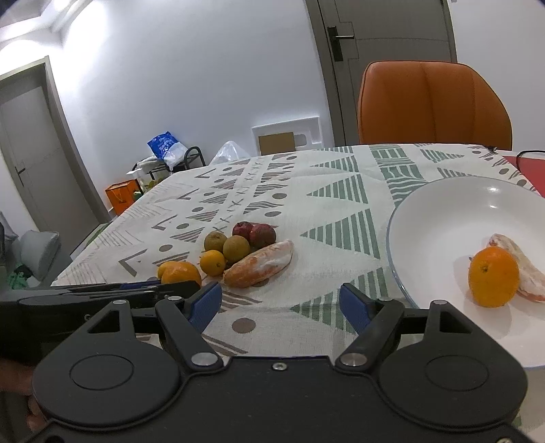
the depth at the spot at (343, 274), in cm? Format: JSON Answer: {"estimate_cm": 20.3}
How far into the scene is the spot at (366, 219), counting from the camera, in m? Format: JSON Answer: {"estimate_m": 0.251}
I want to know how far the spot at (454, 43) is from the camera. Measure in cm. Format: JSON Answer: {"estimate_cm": 97.8}
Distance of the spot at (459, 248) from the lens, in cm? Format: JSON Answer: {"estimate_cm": 18.3}
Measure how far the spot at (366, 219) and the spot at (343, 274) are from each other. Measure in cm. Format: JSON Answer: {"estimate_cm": 7.6}
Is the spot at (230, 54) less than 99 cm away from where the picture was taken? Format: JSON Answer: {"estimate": false}
